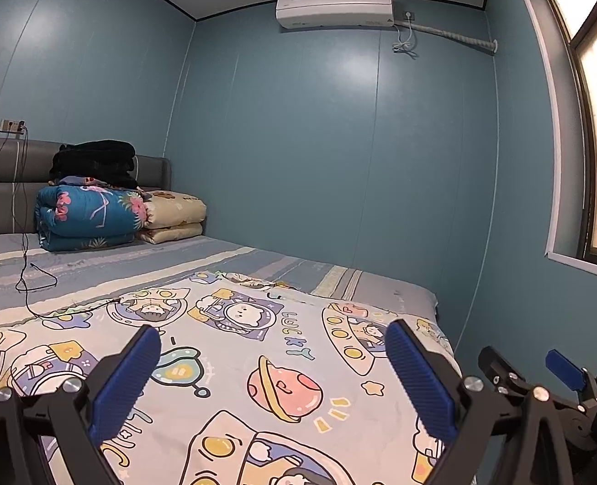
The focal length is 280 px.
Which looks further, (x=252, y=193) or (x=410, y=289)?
(x=252, y=193)

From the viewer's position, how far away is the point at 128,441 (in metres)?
0.271

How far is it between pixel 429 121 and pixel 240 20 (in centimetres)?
191.4

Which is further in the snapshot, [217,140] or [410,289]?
[217,140]

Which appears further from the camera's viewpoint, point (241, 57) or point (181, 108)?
point (181, 108)

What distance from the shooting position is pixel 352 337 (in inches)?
29.11

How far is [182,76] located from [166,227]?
164.5 centimetres

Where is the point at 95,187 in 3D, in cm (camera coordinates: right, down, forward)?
(-110.8, -31.5, 123.2)

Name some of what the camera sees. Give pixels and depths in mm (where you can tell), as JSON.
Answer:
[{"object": "bed", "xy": [227, 374], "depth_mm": 521}, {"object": "air conditioner", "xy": [333, 6]}, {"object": "black cable", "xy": [30, 274]}]

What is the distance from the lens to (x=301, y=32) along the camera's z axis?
5.911 feet

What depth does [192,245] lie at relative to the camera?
5.958ft

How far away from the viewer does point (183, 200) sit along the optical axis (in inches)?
76.43

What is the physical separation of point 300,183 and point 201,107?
1.196m

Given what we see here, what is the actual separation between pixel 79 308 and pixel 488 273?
1.919 metres

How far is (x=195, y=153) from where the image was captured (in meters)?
2.238

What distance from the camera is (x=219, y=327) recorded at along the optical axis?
0.710 meters

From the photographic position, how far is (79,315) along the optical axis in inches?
22.19

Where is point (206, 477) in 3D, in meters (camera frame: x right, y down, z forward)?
(-0.111, 0.308, 0.255)
